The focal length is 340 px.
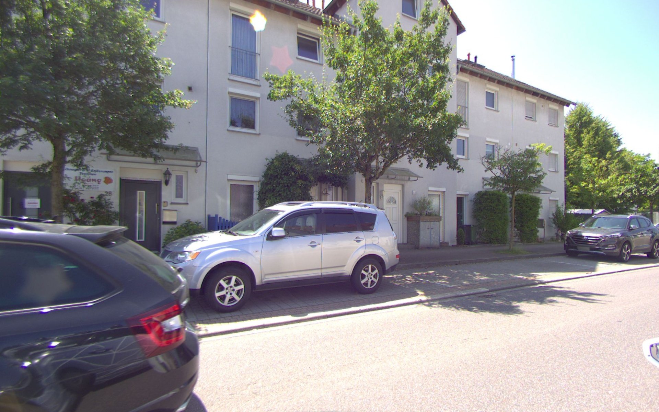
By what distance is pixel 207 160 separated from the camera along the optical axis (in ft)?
35.1

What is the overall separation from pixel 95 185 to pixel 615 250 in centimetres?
1691

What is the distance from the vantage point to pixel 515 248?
1293cm

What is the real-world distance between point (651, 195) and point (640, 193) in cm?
144

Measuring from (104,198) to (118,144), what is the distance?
4188mm

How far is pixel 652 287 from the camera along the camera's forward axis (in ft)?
24.3

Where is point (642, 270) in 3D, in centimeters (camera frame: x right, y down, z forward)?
(920, 176, 1001)

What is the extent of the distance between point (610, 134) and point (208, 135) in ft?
149

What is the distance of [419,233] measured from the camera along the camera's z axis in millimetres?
13553

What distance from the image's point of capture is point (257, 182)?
454 inches

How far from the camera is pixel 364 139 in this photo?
7691 mm

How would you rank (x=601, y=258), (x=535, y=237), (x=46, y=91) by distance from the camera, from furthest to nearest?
(x=535, y=237), (x=601, y=258), (x=46, y=91)

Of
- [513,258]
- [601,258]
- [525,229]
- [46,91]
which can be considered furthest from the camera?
[525,229]

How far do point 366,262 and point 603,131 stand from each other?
4236 centimetres

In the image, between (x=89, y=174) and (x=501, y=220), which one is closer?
(x=89, y=174)

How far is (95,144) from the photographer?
5.91 metres

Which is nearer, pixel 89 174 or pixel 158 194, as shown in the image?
pixel 89 174

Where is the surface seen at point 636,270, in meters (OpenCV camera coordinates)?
(8.83, 1.74, 9.80)

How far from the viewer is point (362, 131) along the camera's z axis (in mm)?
7767

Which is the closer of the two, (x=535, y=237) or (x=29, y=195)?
(x=29, y=195)

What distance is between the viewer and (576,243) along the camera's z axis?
41.5 ft

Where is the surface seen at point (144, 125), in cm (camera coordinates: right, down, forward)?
(-348, -148, 628)

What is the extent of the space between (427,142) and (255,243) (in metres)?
5.89
